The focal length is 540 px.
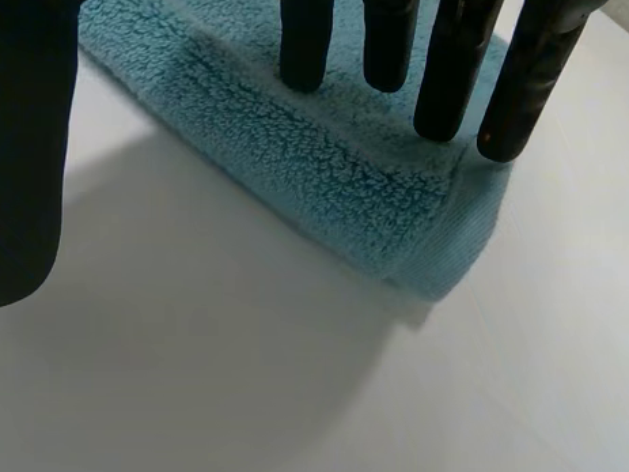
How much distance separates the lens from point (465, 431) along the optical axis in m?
0.14

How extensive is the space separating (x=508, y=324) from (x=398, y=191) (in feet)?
0.20

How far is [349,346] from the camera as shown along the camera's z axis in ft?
0.46

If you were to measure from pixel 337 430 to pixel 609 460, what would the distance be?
95 millimetres

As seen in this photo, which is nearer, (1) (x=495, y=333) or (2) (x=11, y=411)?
(2) (x=11, y=411)

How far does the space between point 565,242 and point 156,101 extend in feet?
0.55

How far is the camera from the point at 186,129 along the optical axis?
156 millimetres

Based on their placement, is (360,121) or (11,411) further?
(360,121)

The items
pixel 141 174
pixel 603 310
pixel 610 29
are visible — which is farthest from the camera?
pixel 610 29

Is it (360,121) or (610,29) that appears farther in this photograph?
(610,29)

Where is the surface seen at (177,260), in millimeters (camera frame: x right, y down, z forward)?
(-34, 6, 132)

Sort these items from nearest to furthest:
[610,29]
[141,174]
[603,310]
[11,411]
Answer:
[11,411]
[141,174]
[603,310]
[610,29]

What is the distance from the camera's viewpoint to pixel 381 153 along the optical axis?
16.1 centimetres

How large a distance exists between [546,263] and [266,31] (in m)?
0.13

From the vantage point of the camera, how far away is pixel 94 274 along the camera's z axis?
0.397 ft

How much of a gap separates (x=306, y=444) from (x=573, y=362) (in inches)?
4.23

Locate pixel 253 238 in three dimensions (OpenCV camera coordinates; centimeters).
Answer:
(-1.7, 0.1, 14.5)

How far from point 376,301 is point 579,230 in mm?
127

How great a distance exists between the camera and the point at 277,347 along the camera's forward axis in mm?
132

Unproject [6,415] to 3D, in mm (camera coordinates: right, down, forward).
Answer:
(-60, 35, 99)

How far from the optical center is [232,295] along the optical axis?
133mm

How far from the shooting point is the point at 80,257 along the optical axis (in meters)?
0.12

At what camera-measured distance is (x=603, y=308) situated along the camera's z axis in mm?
209
